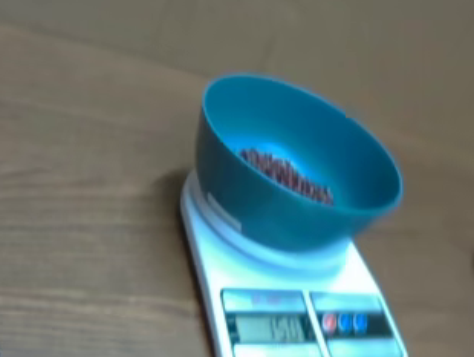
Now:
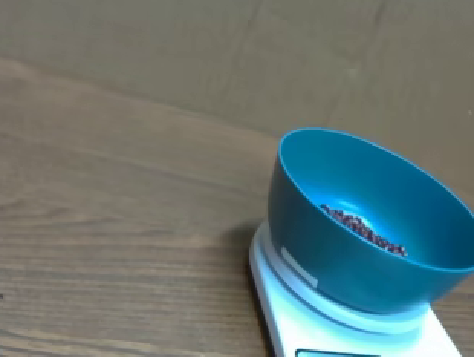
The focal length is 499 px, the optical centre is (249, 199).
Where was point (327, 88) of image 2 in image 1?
[263, 28]
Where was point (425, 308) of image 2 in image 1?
[347, 245]
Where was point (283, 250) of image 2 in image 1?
[211, 198]
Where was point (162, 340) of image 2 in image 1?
[93, 287]
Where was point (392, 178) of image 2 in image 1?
[318, 122]
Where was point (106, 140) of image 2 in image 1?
[33, 87]
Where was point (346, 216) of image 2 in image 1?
[274, 162]
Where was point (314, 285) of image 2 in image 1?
[240, 230]
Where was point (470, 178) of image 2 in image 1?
[404, 117]
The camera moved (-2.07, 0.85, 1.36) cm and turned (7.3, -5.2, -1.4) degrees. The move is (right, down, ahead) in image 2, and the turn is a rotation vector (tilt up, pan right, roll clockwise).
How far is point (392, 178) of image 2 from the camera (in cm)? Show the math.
Same point in image 1: (318, 122)
Lens distortion: small
Corrected for the turn = (318, 122) rotated by (-7.3, 5.2, 1.4) degrees = (365, 188)
Disparity in x = 365 − 392 = -27 px
Pixels from centre = 365 − 249 = 116 px
Depth = (focal length × move right − pixels from centre × move ahead) ÷ disparity = (499 × (-2.07) − 116 × 1.36) ÷ (-27) = (-1032.93 − 157.76) ÷ (-27) = -1190.69 ÷ (-27) = 44.1 cm
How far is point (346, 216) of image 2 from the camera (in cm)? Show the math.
Same point in image 1: (274, 162)
Lens distortion: small
Corrected for the turn = (274, 162) rotated by (-7.3, 5.2, 1.4) degrees = (320, 227)
Disparity in x = 320 − 346 = -26 px
Pixels from centre = 320 − 249 = 71 px
Depth = (focal length × move right − pixels from centre × move ahead) ÷ disparity = (499 × (-2.07) − 71 × 1.36) ÷ (-26) = (-1032.93 − 96.56) ÷ (-26) = -1129.49 ÷ (-26) = 43.4 cm
